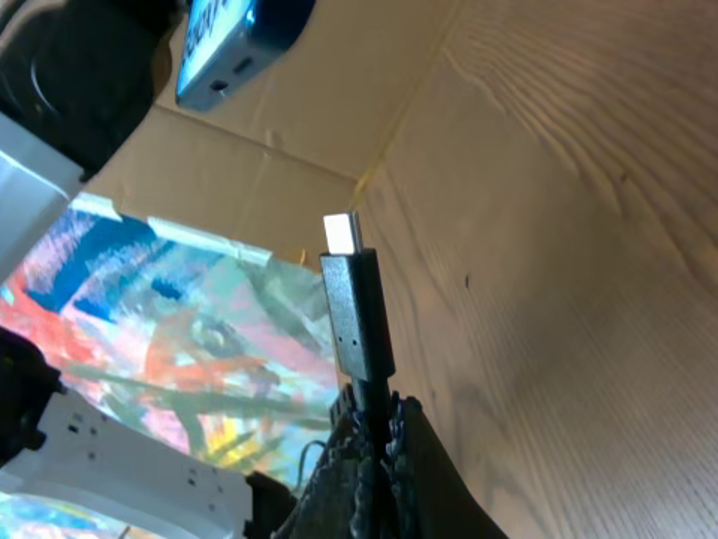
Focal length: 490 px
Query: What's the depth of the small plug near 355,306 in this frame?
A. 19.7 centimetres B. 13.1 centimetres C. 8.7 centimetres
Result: C
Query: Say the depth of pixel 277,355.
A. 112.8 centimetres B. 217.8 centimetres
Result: A
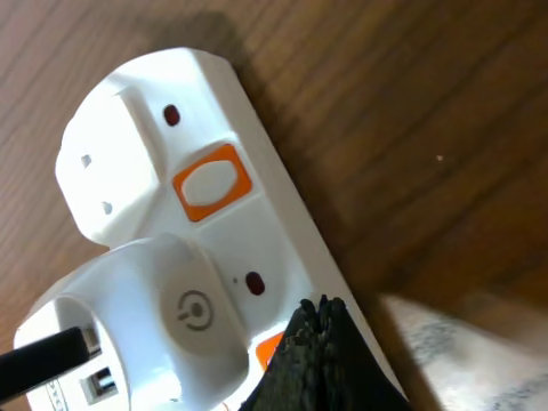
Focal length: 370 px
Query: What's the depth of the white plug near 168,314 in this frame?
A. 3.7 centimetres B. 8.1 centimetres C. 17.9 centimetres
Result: B
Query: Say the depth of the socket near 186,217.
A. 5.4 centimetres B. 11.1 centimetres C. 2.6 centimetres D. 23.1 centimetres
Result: B
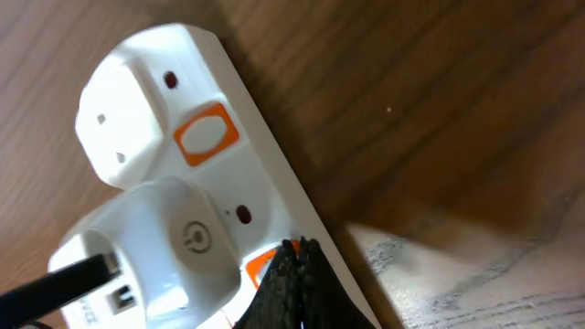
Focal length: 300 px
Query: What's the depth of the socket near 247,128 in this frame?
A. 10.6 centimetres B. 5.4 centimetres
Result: A
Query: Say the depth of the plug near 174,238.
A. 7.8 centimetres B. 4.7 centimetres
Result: A
